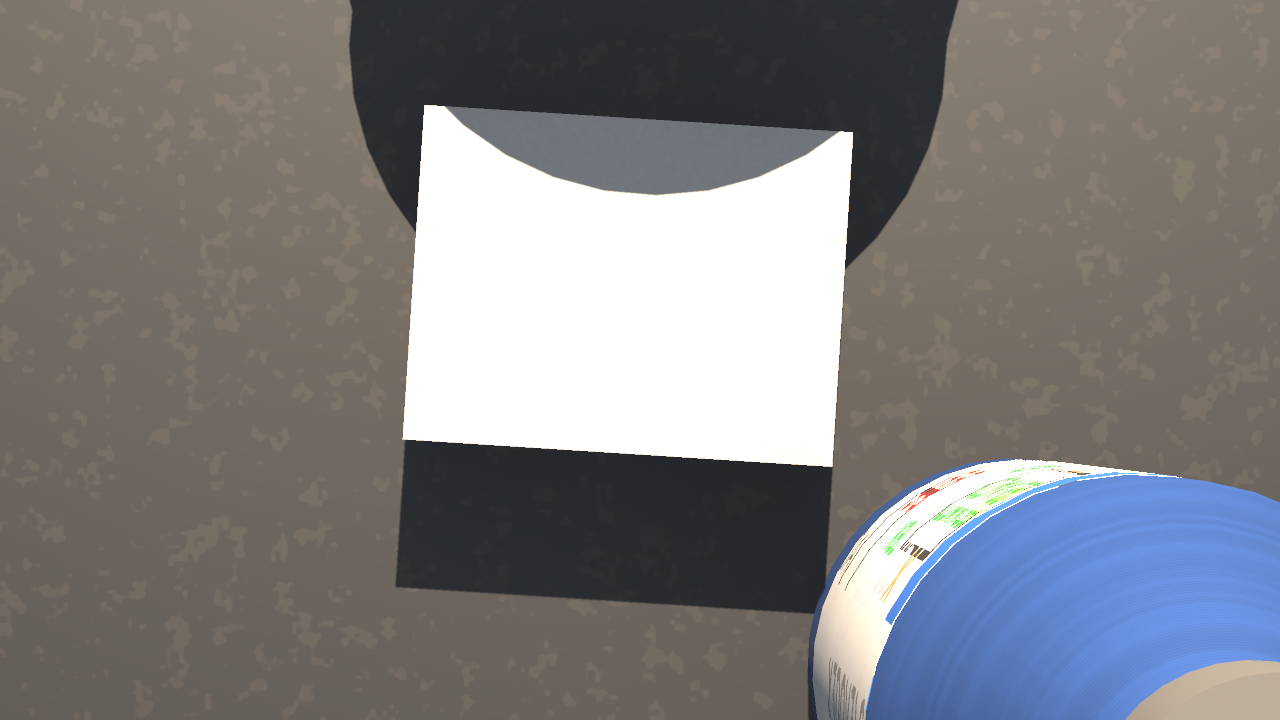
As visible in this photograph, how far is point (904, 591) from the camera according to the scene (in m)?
0.35

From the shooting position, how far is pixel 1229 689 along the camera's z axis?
265mm

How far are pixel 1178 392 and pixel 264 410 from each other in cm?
13.6

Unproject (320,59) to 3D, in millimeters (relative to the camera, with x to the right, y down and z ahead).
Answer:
(-47, -45, 458)

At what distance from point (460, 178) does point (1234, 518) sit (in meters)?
0.15

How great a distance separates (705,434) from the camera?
1.408ft

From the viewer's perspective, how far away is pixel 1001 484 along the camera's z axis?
1.241 ft

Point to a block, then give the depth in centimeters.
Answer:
(628, 285), 43.0 centimeters

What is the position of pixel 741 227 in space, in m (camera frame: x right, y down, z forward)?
(0.014, -0.018, 0.430)

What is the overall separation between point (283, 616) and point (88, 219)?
0.07 meters

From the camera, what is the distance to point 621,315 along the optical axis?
0.43 metres

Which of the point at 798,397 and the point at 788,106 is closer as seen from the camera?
the point at 798,397

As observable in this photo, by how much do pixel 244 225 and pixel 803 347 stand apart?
0.289 feet

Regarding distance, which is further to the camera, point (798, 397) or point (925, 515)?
point (798, 397)

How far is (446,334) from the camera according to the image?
0.43 metres

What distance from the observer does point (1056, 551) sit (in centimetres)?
31.5

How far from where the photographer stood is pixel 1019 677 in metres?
0.30

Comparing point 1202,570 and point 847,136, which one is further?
point 847,136
